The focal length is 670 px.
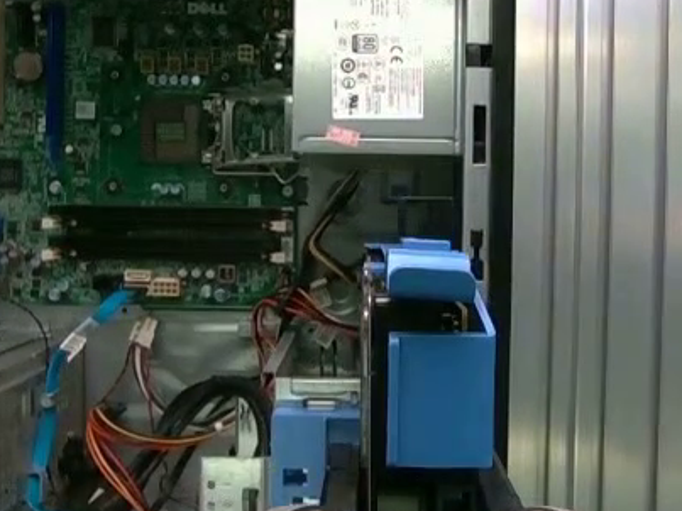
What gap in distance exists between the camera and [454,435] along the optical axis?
12.2 centimetres

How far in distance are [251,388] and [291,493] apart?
101mm

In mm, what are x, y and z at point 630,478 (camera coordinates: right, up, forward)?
(209, -160, 480)

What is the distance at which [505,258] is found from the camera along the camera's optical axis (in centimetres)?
30.0

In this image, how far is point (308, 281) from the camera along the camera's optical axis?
45.4 cm

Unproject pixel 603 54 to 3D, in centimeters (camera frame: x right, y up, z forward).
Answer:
(18.6, 14.2, 45.9)

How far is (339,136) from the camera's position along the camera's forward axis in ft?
1.02

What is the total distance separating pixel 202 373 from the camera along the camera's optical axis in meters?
0.47

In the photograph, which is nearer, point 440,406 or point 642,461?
point 440,406

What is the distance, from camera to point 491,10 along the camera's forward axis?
0.29 metres

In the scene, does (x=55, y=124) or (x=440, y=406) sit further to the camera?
(x=55, y=124)

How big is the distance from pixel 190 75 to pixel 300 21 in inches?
6.47

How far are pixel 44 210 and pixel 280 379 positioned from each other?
23.8 centimetres

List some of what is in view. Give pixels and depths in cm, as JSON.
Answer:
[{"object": "disk", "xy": [439, 376], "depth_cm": 12.2}]

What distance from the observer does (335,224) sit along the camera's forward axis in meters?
0.46

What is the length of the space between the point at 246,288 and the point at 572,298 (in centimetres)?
22.9

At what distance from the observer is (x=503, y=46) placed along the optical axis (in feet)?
0.96
